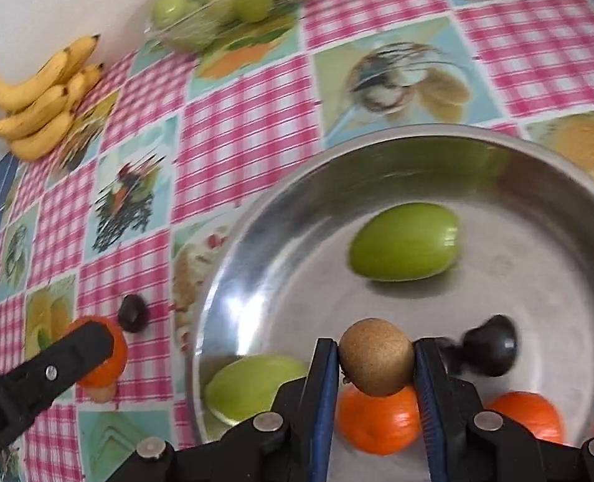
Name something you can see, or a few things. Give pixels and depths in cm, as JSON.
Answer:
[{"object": "brown kiwi", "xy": [377, 364], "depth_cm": 10.6}]

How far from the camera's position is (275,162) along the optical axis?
25.8 cm

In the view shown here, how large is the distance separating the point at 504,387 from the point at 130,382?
0.241 m

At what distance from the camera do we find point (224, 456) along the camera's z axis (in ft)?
0.224

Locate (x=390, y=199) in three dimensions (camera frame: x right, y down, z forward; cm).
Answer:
(5.0, -2.3, 20.4)

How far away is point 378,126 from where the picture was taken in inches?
9.23

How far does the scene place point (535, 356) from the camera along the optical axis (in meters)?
0.147

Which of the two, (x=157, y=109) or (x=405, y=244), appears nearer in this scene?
(x=405, y=244)

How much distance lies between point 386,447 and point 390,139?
14.7 cm

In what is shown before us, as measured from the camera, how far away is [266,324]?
21.1 centimetres

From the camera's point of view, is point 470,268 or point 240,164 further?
point 240,164

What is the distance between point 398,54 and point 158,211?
219mm

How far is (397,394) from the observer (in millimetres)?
143

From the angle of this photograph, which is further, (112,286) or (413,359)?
(112,286)

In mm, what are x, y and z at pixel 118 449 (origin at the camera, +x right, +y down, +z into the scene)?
(-140, 149, 230)

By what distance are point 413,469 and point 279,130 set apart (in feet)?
0.756

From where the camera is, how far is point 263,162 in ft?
0.862

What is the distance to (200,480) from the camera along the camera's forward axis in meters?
0.068
